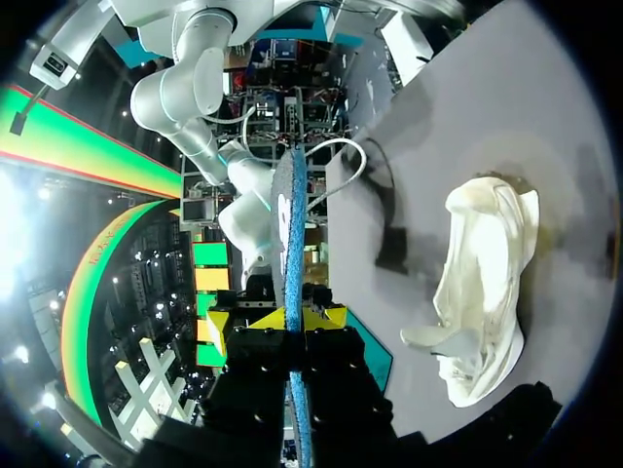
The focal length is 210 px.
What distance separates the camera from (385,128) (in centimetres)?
42.0

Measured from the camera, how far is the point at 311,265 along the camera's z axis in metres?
3.88

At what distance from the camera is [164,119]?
28.1 cm

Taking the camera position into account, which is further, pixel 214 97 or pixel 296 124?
pixel 296 124

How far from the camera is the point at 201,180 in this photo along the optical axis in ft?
6.99

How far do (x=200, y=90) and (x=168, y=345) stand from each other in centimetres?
721.2

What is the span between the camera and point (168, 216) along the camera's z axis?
5.75m

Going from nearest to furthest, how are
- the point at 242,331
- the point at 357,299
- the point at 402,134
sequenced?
the point at 242,331 → the point at 402,134 → the point at 357,299

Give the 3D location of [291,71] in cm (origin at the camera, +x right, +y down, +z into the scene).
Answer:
(-26.2, -347.7, 344.6)

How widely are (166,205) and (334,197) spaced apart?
578.4cm

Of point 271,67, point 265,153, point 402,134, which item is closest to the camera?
point 402,134

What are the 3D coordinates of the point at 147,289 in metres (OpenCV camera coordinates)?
(-4.473, 1.603, 4.498)

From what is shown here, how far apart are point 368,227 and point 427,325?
1.070 ft

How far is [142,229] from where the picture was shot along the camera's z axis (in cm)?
398.7

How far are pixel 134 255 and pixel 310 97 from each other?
17.938 feet

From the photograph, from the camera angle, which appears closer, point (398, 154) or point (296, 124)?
point (398, 154)

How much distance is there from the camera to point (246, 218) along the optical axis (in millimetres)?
363

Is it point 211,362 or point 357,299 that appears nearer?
point 357,299

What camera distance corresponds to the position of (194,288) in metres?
6.54

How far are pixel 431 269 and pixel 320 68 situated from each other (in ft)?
14.86

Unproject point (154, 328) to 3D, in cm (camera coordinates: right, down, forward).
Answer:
(-442.0, 281.0, 442.6)

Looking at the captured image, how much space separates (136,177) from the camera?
3659mm

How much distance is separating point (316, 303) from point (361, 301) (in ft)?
1.49
